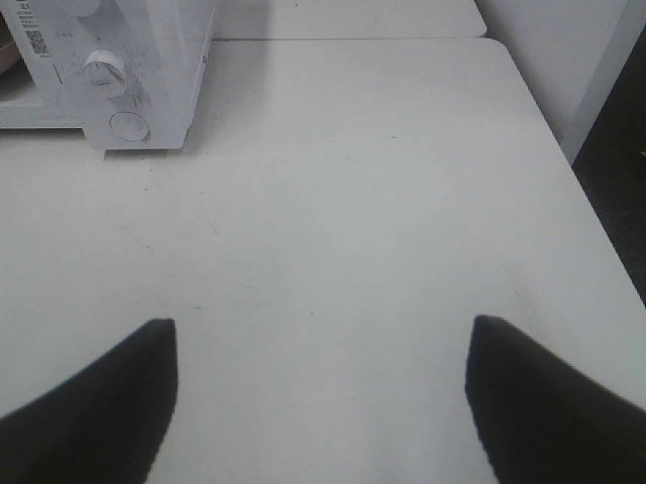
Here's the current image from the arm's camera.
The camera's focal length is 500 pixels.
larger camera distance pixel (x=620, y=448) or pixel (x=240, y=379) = pixel (x=240, y=379)
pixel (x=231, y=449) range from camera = 336 millimeters
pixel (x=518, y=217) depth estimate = 477 millimeters
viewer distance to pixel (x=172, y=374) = 114 millimeters
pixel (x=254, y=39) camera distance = 694 millimeters
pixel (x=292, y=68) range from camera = 648 millimeters
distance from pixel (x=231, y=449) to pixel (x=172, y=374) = 252 millimeters
